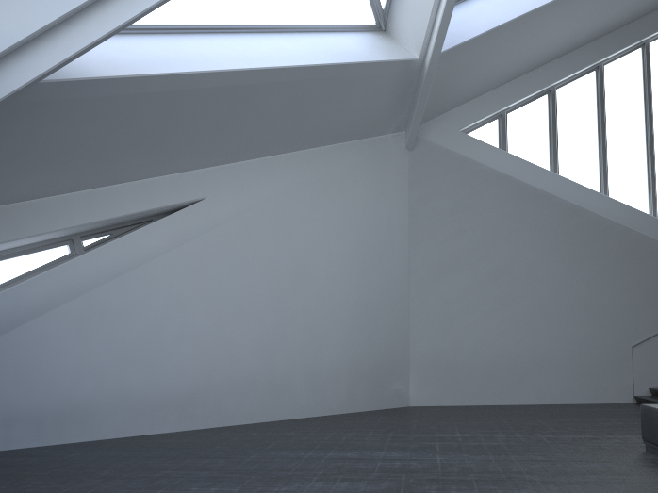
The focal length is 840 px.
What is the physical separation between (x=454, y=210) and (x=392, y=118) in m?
2.58

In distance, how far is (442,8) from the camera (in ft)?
50.5

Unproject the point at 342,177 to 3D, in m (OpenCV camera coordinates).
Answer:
(0.27, -1.36, 16.46)

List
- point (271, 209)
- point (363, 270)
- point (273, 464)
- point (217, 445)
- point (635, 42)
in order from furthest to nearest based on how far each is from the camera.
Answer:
point (635, 42) > point (363, 270) > point (271, 209) > point (217, 445) > point (273, 464)

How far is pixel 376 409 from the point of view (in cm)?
1685

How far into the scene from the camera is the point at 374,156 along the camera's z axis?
17389 millimetres

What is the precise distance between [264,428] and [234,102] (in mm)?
5130

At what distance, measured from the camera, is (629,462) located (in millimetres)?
9204

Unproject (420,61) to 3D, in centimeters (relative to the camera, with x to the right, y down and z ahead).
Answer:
(185, -372, 1669)

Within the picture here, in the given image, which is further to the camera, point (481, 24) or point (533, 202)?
point (533, 202)

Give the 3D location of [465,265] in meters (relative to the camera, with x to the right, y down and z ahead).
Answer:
(3.01, 0.42, 18.36)

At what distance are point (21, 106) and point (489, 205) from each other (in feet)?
36.6

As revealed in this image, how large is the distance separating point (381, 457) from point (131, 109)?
5.78m

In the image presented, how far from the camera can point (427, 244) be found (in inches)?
720

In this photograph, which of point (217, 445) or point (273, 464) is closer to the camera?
point (273, 464)

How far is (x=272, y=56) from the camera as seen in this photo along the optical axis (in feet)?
44.7

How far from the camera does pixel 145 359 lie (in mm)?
12385

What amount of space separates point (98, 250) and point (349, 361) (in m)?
6.00

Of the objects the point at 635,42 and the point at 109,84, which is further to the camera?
the point at 635,42

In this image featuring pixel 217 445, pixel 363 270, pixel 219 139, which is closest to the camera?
pixel 217 445

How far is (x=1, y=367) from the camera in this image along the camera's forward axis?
34.9ft

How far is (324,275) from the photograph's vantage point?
15.8 meters

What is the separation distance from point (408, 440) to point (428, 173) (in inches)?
327
